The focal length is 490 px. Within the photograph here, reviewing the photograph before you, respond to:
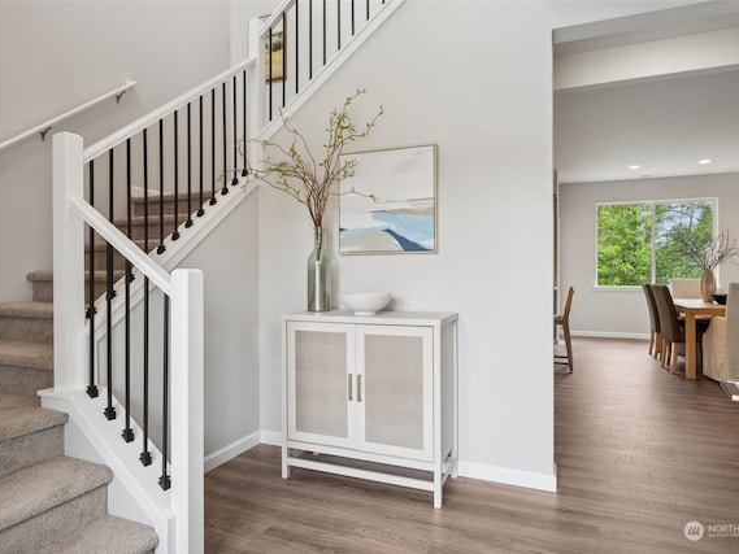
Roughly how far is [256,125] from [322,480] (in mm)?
2230

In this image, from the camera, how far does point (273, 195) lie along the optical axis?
10.3 feet

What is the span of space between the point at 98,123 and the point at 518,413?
10.4ft

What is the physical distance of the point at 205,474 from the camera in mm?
2650

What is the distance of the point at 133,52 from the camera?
135 inches

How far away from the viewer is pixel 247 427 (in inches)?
121

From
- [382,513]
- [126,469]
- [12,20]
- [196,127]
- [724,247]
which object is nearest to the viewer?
[126,469]

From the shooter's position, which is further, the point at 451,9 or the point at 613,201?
the point at 613,201

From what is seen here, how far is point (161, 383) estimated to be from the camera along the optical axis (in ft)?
8.06

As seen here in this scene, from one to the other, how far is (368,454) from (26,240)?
7.50 ft

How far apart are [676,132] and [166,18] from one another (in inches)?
213

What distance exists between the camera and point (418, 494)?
2.46 meters

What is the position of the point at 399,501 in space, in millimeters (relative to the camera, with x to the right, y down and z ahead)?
(146, 1102, 2384)

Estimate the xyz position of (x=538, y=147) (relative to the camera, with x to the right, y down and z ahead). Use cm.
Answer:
(87, -67, 253)

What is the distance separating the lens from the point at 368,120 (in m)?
2.94

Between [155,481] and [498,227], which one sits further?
[498,227]

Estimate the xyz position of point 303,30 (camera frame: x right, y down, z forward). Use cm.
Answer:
(-56, -208, 409)

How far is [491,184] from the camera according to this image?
263 cm

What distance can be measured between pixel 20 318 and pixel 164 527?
4.83ft

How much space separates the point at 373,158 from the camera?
291cm

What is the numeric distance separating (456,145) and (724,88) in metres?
3.28

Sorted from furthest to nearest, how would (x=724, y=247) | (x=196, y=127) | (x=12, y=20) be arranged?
1. (x=724, y=247)
2. (x=196, y=127)
3. (x=12, y=20)
